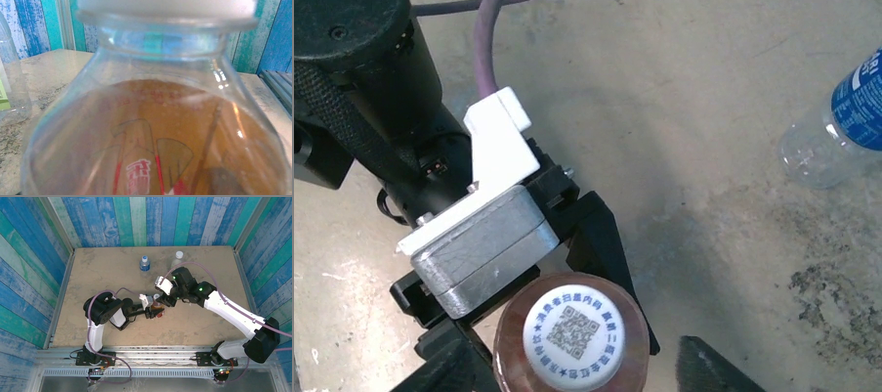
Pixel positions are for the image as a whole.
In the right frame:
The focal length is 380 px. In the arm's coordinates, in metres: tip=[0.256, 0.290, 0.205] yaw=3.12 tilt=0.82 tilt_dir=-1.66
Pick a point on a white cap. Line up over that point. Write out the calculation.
White cap: at (575, 336)
Where the gripper would land: (573, 358)
Gap right in the image ≈ 0.001 m
Gap up in the image ≈ 0.006 m
Image right, in the arm's axes = (cos(yaw), sin(yaw)) = (cos(3.12), sin(3.12)) = (-1.000, 0.022)
Image up, in the arm's axes = (-sin(yaw), cos(yaw)) = (-0.022, -1.000)
Move = gap right × image right + gap up × image up = 0.001 × (-1.000, 0.022) + 0.006 × (-0.022, -1.000) = (-0.001, -0.006) m
Target = tip + move = (0.256, 0.290) + (-0.001, -0.006) = (0.255, 0.284) m
Length of the move = √((-0.001)² + (-0.006)²) = 0.006 m
Lined up before the move (within 0.02 m)? 0.006 < 0.02, so yes
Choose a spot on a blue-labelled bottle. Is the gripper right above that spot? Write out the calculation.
Blue-labelled bottle: at (853, 103)
Where the gripper would land: (573, 358)
Gap right in the image ≈ 0.197 m
Gap up in the image ≈ 0.163 m
Image right, in the arm's axes = (cos(yaw), sin(yaw)) = (cos(3.12), sin(3.12)) = (-1.000, 0.022)
Image up, in the arm's axes = (-sin(yaw), cos(yaw)) = (-0.022, -1.000)
Move = gap right × image right + gap up × image up = 0.197 × (-1.000, 0.022) + 0.163 × (-0.022, -1.000) = (-0.201, -0.159) m
Target = tip + move = (0.256, 0.290) + (-0.201, -0.159) = (0.055, 0.131) m
Length of the move = √((-0.201)² + (-0.159)²) = 0.256 m
Lined up (within 0.02 m)? 0.256 ≥ 0.02, so no
